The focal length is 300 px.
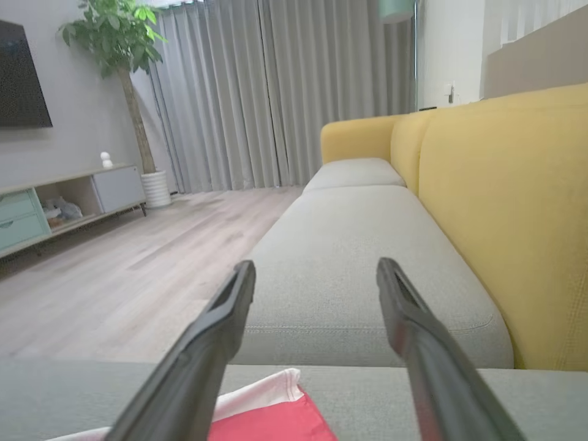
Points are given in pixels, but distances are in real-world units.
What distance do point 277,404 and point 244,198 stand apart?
3022 mm

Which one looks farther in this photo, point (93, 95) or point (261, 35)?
point (261, 35)

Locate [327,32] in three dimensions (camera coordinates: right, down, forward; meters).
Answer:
(0.344, -1.908, 3.181)

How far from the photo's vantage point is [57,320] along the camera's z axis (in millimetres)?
1288

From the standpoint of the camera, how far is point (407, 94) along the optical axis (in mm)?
3171

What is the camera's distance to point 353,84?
3.256 meters

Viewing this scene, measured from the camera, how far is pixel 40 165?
7.834 feet

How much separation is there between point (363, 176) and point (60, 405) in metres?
1.610

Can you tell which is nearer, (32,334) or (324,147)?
(32,334)

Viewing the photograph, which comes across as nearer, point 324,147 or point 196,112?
point 324,147

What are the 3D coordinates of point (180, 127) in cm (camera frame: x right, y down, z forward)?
(-133.3, -109.3, 375.4)

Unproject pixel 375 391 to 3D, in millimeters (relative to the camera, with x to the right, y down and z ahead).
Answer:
(90, 190, 315)

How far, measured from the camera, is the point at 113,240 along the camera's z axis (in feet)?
7.560

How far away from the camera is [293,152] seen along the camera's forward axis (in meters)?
3.573

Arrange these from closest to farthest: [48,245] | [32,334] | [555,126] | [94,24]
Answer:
[555,126], [32,334], [48,245], [94,24]

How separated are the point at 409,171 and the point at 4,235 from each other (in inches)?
91.83

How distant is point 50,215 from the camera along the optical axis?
2.233m

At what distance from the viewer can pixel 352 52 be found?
10.434 ft

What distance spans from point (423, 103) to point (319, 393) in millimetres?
2985

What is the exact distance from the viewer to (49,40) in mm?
2520

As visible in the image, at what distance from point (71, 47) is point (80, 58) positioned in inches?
3.91

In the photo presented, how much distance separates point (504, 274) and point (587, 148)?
24.7 cm

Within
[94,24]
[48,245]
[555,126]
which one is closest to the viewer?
[555,126]
